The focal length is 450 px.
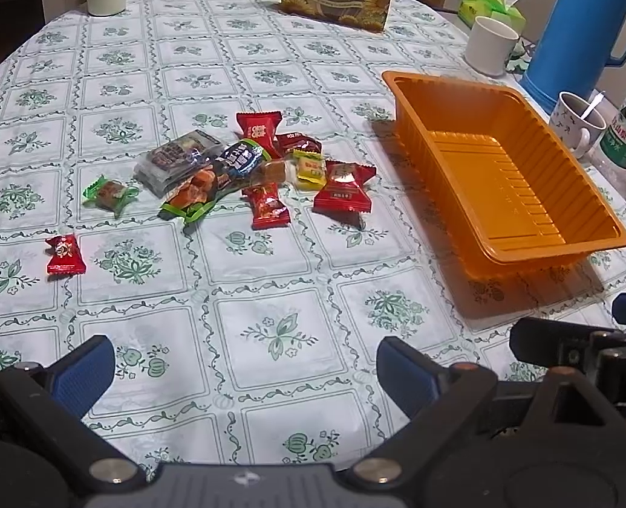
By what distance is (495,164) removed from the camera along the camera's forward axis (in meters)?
0.527

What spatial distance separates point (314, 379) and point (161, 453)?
0.383 ft

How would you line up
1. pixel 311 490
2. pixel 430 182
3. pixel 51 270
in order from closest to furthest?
pixel 311 490 → pixel 51 270 → pixel 430 182

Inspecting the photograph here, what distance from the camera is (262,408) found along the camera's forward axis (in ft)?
0.950

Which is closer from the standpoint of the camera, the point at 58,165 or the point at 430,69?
the point at 58,165

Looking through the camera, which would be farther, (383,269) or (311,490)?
(383,269)

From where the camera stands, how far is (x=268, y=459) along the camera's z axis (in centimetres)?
26.9

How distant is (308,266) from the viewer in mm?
371

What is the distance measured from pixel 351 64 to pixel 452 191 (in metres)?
0.332

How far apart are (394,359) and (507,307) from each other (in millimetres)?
304

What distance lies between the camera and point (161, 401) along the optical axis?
0.276 metres

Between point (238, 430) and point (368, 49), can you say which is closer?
point (238, 430)

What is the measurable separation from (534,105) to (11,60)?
0.822 m

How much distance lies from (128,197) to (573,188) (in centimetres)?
47.4

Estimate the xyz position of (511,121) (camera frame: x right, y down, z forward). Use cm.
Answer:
(26.9, -17.0, 54.1)

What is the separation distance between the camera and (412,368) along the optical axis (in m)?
0.117

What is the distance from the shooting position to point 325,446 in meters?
0.283

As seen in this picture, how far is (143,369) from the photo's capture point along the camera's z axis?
287mm

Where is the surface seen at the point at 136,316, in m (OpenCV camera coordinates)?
(-0.127, 0.047, 0.310)

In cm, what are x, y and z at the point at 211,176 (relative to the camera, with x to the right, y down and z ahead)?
(-8.7, -6.7, 37.7)

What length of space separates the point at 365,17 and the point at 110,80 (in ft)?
1.462

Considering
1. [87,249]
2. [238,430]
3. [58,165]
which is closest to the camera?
[238,430]

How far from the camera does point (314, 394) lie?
0.995ft
